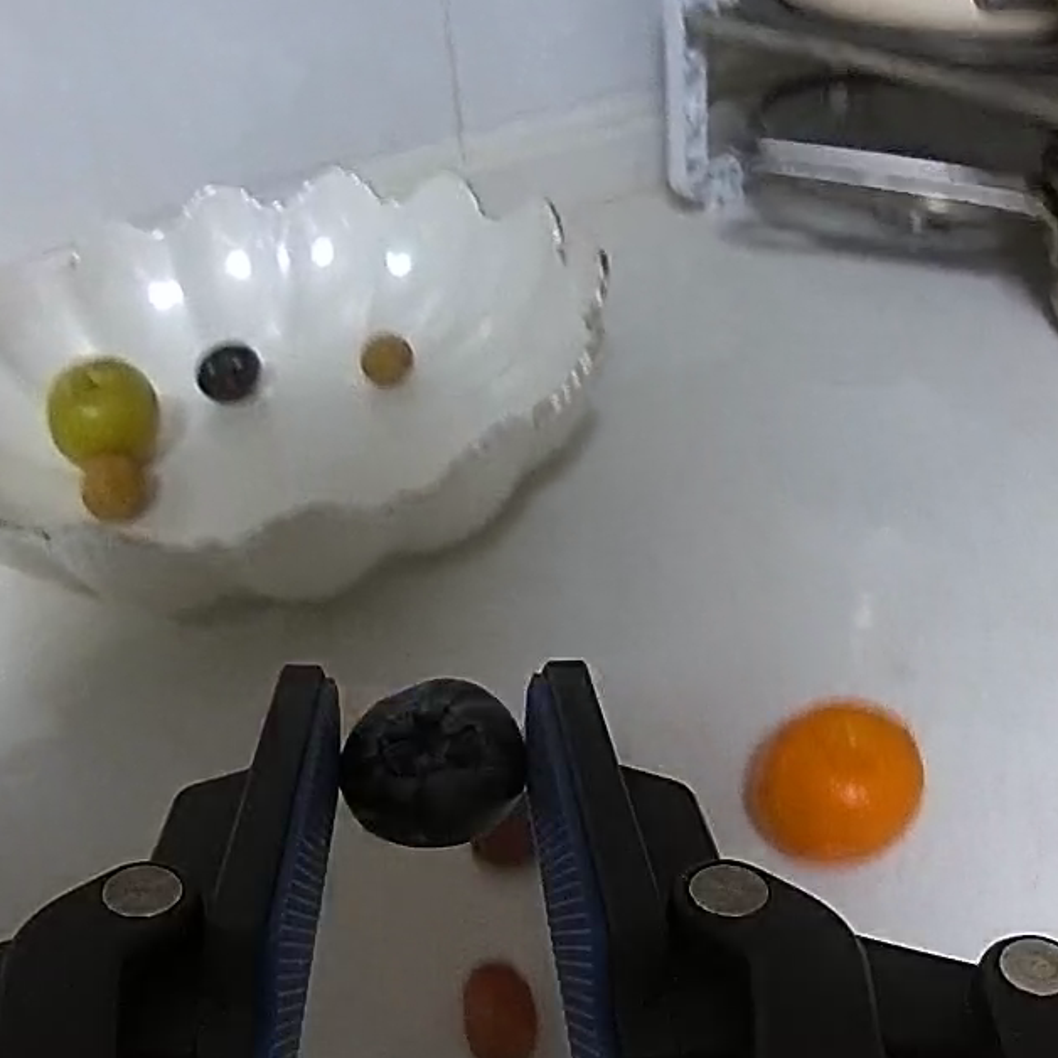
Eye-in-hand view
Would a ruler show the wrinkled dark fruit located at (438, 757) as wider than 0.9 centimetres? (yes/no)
yes

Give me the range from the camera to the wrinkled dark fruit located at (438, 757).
Depth: 11.2 centimetres.

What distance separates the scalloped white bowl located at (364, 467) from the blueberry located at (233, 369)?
I'd say 8.3 centimetres.

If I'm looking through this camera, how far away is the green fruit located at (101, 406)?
I'd say 40.3 centimetres.

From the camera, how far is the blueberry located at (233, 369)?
Estimated at 45.2 centimetres.

